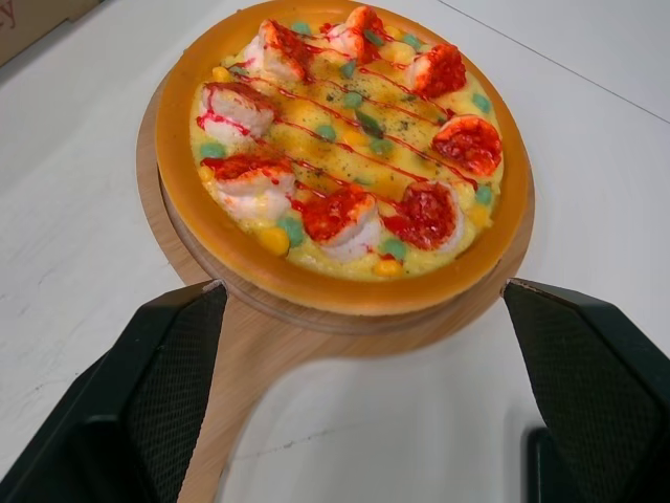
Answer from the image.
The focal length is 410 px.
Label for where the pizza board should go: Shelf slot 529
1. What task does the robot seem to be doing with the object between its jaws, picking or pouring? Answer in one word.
Picking
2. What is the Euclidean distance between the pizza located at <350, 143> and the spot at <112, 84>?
12 cm
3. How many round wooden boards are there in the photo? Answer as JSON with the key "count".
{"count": 1}
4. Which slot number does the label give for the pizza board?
Slot 529
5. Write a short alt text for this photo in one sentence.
A toy-like shrimp pizza sits on a round wooden board on a white table, with two dark gripper fingers in front.
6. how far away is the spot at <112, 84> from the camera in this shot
19 cm
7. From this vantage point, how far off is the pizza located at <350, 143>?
18 cm
